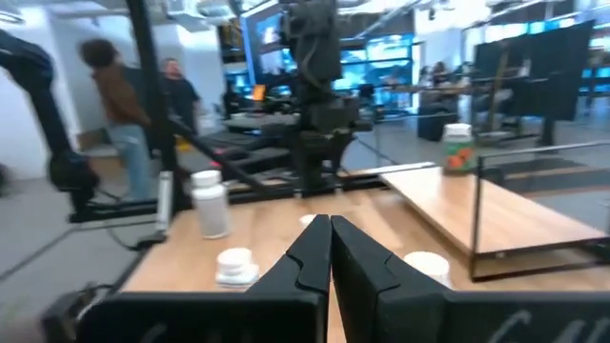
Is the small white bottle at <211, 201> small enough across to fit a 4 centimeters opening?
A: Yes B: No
B: No

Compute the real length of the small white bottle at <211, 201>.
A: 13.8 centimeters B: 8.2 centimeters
A: 13.8 centimeters

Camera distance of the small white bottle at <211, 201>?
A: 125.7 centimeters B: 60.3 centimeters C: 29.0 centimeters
B: 60.3 centimeters

